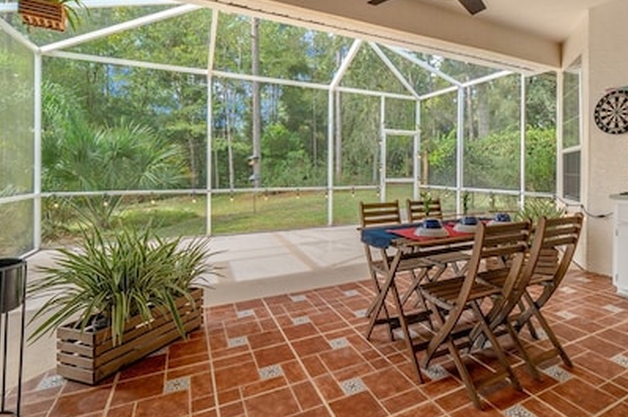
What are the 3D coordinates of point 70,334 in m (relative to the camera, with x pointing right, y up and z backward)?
(-1.31, -0.68, -2.49)

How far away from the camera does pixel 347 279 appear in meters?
4.08

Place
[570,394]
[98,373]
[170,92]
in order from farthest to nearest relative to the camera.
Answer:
[170,92]
[98,373]
[570,394]

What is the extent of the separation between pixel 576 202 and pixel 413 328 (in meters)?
2.82

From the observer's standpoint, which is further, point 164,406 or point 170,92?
point 170,92

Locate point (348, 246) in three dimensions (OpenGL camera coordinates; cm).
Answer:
(53, -49, -523)

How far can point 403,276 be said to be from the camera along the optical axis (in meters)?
3.98

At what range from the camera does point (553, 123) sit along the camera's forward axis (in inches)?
185

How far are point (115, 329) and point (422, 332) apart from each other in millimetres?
1889

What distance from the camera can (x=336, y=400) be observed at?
2.07m

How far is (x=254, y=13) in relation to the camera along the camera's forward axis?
3376 millimetres

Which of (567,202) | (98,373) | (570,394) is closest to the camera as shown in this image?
(570,394)

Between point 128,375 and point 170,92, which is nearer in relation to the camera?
point 128,375

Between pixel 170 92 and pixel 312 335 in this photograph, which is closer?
pixel 312 335

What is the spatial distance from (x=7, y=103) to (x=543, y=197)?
650cm

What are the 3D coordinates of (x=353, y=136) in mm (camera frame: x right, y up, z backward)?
(723, 1254, -6368)

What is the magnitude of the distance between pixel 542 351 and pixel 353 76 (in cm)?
504

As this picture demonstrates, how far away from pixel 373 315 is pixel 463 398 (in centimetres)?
86

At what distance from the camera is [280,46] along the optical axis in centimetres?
596

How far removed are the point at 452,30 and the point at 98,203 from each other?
468cm

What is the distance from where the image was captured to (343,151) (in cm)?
632

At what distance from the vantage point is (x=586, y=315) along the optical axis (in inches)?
110

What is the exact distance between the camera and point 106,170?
5.20 meters
